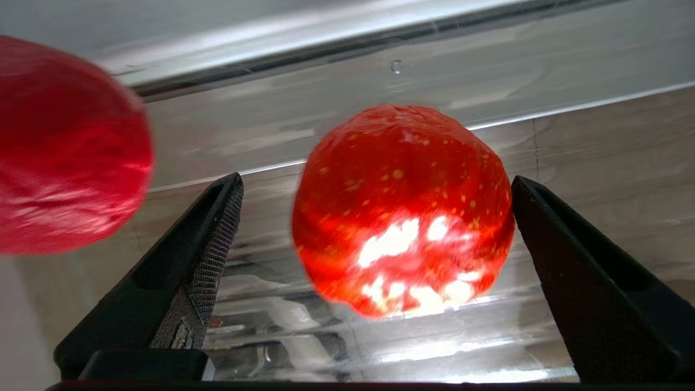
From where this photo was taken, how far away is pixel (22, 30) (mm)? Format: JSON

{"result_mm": 180}

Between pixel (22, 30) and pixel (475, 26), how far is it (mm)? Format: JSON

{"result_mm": 253}

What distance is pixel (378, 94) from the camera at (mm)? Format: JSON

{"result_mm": 228}

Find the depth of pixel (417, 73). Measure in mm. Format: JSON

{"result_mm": 225}

